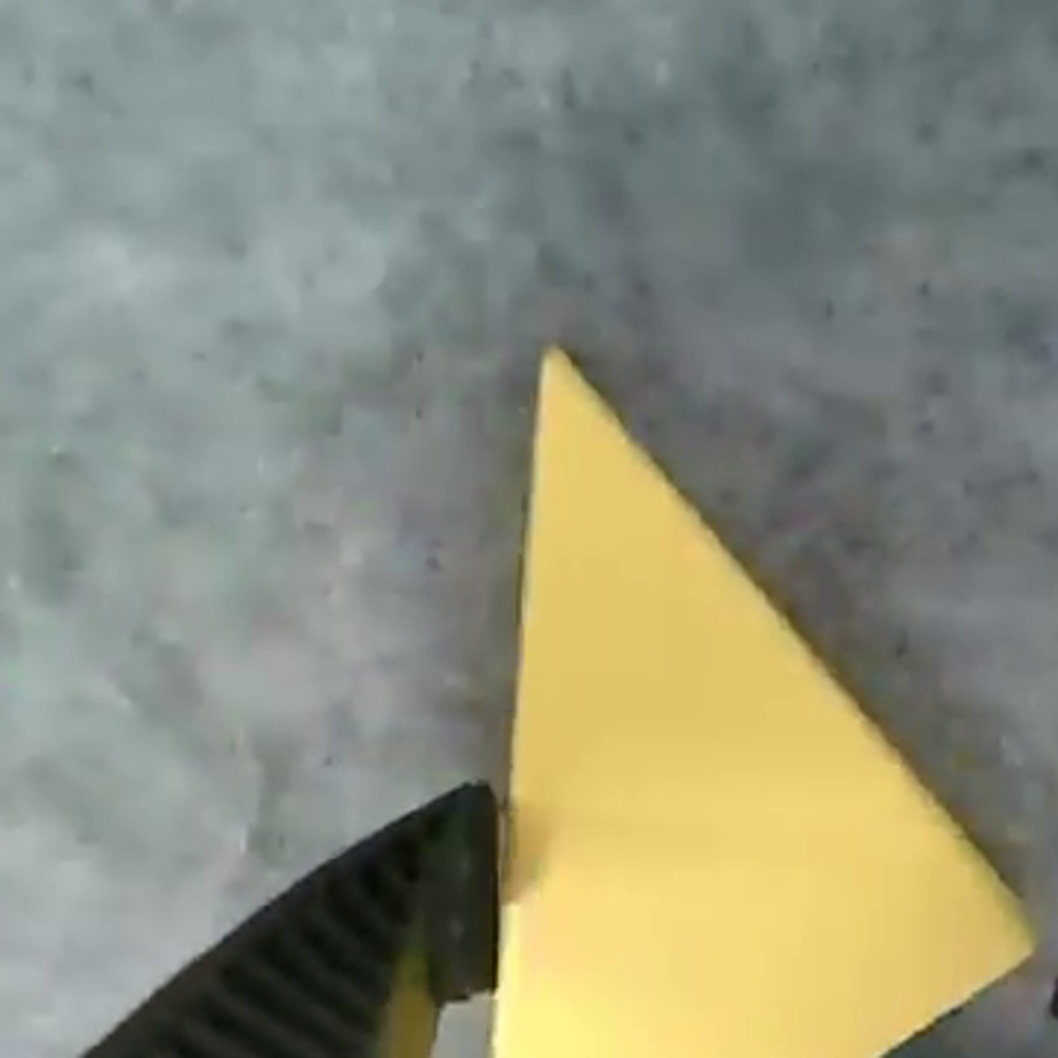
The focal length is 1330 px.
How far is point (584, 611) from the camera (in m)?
0.115
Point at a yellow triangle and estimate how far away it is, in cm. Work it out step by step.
Location: (742, 901)
Edges: (515, 831), (986, 865)
Size in pixels = sqrt((986 - 515)^2 + (865 - 831)^2) = 472 px
Physical size: about 4.2 cm
Depth = focal length * physical size / size in pixels = 1330 * 4.2 / 472 = 11.8 cm
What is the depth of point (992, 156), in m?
0.109
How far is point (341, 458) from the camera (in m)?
0.119
